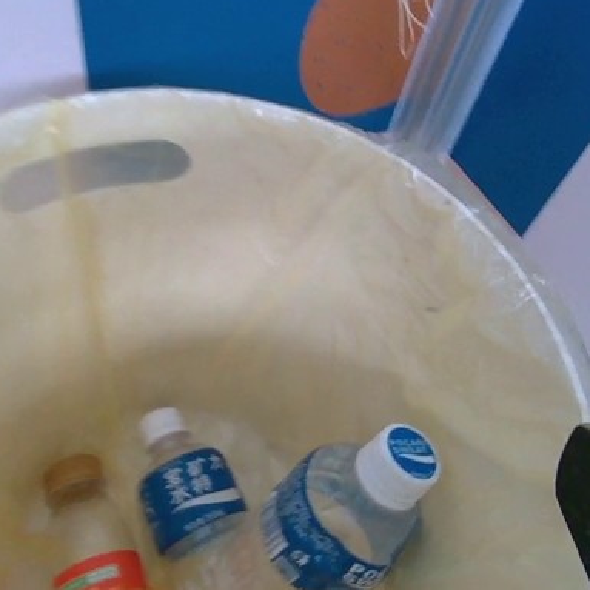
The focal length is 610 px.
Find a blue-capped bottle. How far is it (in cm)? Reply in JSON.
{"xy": [341, 518], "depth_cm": 26.8}
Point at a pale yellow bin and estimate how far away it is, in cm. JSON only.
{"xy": [88, 262], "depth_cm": 31.5}
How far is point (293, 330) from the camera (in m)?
0.358
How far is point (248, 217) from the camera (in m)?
0.312
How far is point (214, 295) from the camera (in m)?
0.359
